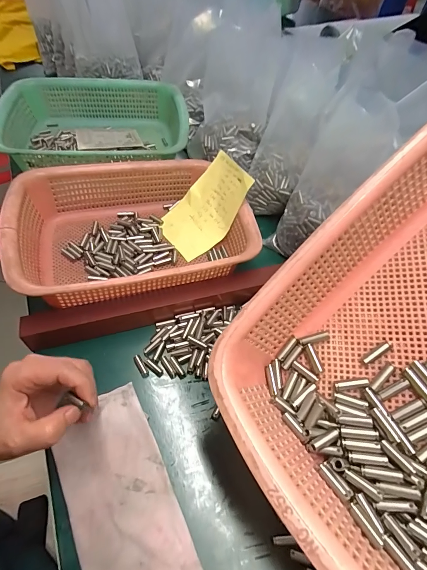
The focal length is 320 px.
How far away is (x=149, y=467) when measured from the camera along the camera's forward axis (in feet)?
0.98

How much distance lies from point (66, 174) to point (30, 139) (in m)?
0.19

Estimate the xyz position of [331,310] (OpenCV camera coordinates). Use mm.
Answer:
(102, 22, 276)

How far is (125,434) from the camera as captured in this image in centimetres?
31.2

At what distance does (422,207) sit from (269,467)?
0.23m

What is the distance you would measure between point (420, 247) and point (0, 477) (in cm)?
53.9

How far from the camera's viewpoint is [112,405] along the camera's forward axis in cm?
32.6

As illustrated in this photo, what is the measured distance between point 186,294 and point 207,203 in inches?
6.69

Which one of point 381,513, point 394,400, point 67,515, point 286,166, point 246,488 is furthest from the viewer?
point 286,166

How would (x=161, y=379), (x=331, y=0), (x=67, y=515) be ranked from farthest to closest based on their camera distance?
1. (x=331, y=0)
2. (x=161, y=379)
3. (x=67, y=515)

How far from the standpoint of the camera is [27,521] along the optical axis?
33.7 cm

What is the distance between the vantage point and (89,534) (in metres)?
0.26

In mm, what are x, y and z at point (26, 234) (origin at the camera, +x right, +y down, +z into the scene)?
(-226, -62, 380)

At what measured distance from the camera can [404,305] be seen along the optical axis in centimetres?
25.7

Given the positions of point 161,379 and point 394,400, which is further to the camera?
point 161,379

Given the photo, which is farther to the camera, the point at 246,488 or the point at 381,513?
the point at 246,488

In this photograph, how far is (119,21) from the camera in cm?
62.3

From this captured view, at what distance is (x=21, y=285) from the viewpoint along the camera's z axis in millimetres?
306

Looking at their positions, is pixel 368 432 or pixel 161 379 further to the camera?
pixel 161 379

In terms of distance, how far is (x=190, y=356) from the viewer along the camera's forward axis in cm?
36.4

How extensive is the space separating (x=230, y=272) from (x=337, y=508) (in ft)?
0.88

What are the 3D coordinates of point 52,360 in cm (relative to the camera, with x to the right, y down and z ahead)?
(-12.6, 5.9, 24.9)

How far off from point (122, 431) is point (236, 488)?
4.83 inches
